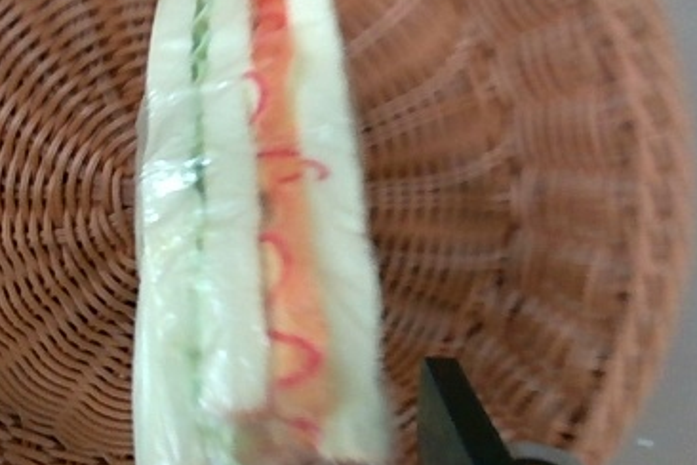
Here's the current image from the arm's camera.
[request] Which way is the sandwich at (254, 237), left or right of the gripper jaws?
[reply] right
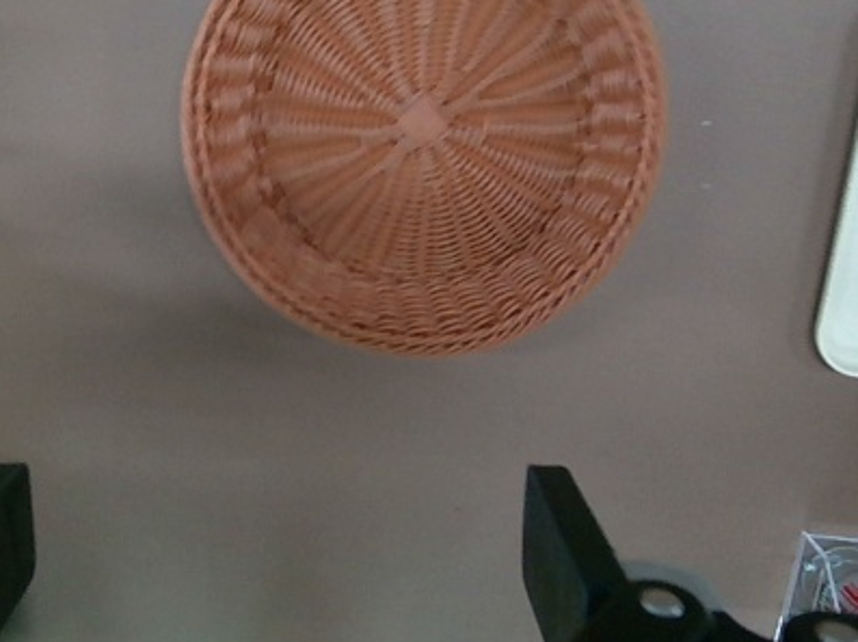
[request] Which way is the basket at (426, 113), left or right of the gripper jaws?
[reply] right
